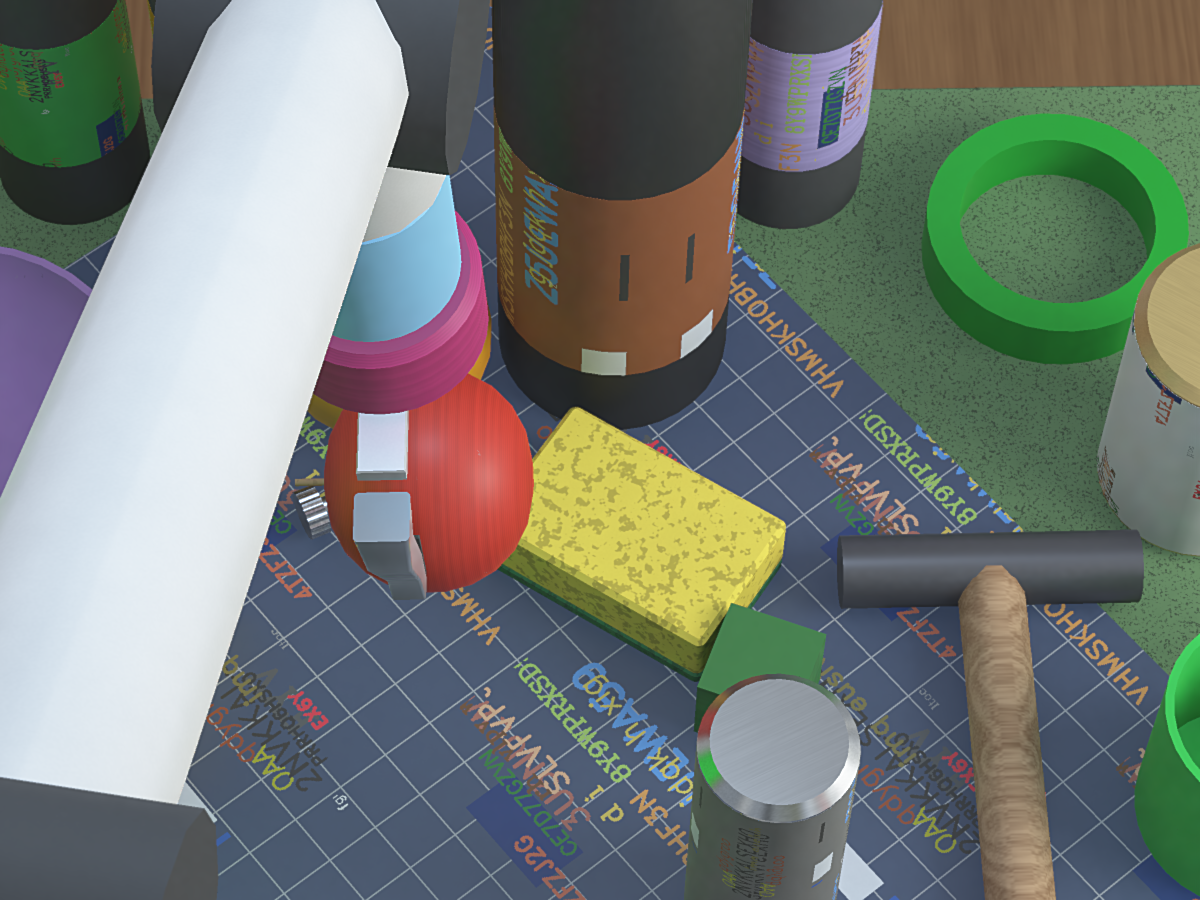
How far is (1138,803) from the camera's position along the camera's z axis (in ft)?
4.303

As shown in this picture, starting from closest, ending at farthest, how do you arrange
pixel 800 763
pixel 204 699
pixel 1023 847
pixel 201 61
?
pixel 204 699
pixel 201 61
pixel 800 763
pixel 1023 847

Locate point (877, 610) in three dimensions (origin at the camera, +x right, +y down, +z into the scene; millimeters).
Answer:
(103, 59, 1358)

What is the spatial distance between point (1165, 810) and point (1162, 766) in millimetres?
20

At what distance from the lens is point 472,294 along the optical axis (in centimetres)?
109.9

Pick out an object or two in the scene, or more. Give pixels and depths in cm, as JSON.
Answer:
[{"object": "hammer", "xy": [997, 657], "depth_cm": 132.0}]

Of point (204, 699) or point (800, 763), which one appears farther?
point (800, 763)

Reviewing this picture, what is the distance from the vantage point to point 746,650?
1308 mm

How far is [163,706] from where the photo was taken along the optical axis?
70.5 centimetres

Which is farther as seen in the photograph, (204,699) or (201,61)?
(201,61)

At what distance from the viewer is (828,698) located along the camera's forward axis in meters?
1.190

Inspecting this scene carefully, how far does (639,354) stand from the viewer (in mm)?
1350

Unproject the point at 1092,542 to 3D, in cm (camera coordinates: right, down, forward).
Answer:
(18.0, 3.4, 134.4)

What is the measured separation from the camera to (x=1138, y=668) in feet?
4.421

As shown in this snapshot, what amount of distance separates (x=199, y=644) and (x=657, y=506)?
623mm

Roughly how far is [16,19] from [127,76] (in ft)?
0.239

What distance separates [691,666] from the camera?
52.44 inches

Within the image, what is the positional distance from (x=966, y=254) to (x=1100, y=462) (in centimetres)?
9.8
